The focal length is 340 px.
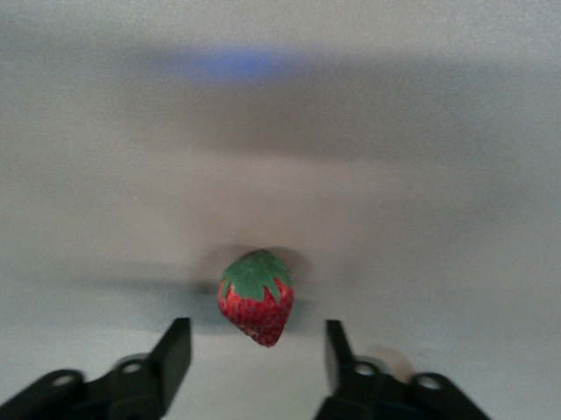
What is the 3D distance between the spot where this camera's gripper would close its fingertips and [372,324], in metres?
0.057

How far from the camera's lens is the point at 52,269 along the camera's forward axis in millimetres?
147

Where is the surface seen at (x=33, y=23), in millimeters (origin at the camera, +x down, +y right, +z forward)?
(-58, -76, 103)

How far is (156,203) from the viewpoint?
0.440 feet

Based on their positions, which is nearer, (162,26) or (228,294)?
(162,26)

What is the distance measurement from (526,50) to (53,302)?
216 millimetres

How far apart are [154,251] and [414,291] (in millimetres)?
121

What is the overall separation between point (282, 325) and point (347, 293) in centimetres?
3.8

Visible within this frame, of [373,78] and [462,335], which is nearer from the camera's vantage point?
[373,78]

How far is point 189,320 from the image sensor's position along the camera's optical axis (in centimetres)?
15.9

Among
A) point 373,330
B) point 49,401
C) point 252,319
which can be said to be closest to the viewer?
point 49,401

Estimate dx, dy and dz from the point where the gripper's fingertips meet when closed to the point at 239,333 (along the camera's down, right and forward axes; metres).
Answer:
(0.002, -0.011, 0.006)

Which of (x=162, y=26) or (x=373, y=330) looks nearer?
(x=162, y=26)

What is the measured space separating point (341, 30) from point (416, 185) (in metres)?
0.065

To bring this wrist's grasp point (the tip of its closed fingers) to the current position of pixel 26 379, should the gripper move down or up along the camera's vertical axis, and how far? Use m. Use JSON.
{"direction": "down", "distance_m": 0.030}

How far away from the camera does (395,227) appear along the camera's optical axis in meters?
0.144

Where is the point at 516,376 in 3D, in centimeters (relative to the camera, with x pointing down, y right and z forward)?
(9.7, 13.6, 19.6)

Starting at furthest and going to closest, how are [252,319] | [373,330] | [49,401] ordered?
[373,330] → [252,319] → [49,401]

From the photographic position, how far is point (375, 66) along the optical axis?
0.113 meters

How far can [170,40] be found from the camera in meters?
0.107

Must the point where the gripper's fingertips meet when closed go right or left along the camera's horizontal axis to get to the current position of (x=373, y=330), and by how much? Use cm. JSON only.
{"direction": "right", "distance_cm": 5.7}

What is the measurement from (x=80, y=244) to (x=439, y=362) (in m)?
0.192

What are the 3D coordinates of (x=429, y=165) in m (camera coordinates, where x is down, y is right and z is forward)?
(-0.018, 0.057, 0.131)

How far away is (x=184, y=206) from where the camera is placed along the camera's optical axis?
135mm

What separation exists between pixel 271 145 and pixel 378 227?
0.189 ft

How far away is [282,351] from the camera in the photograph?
0.178 m

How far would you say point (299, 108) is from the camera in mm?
119
